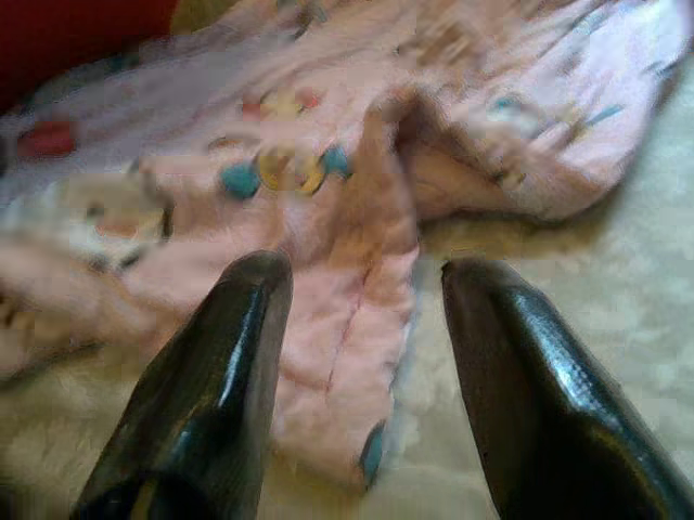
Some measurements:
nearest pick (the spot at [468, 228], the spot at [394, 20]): the spot at [468, 228]
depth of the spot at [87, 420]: 33.1 centimetres
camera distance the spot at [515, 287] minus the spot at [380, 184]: -34.3 centimetres
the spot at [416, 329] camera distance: 37.7 centimetres
